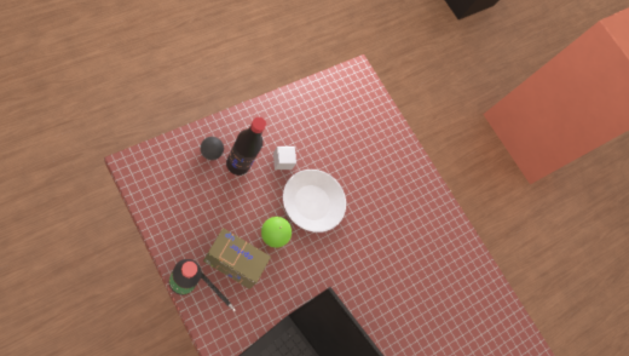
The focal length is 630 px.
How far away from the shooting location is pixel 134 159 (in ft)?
4.685

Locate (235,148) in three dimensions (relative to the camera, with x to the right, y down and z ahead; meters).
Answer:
(-0.178, -0.066, 1.391)

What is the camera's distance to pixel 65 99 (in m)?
2.081

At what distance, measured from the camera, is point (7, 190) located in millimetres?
1921

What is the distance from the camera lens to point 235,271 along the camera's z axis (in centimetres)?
134.6

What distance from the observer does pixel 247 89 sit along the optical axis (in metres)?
2.309

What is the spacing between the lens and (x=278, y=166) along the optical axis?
1508 mm

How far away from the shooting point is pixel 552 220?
8.235 feet

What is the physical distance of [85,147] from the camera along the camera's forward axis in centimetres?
204.6

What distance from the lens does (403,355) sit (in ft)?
4.803
